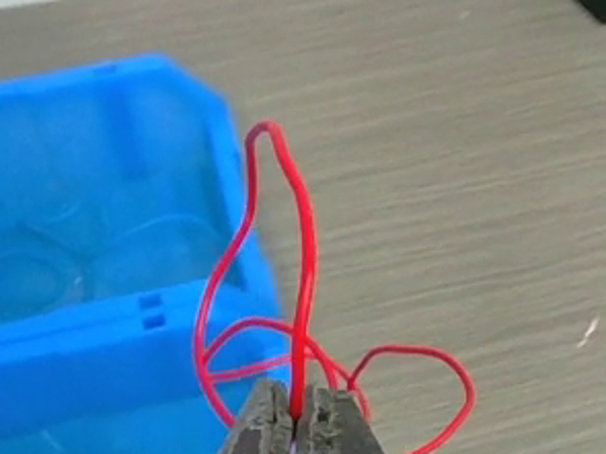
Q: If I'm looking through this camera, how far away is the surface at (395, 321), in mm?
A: 556 mm
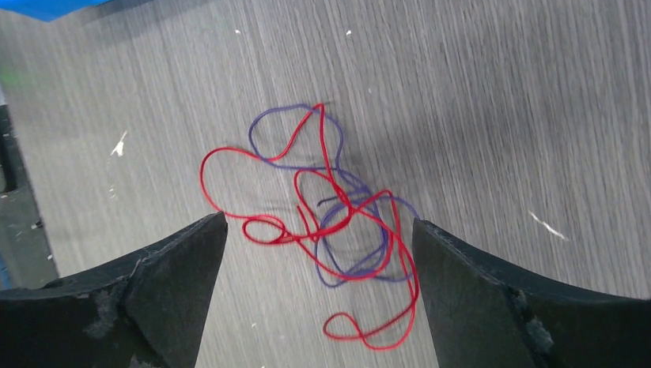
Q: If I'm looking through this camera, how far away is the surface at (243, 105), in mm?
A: 226 mm
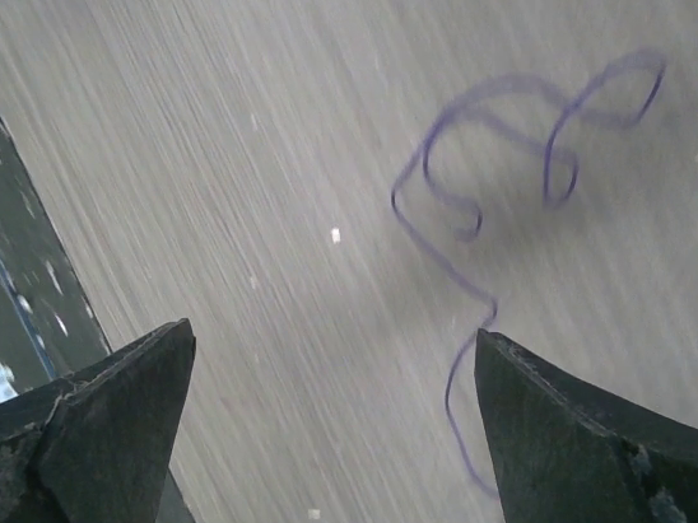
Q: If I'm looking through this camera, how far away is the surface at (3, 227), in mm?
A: 395 mm
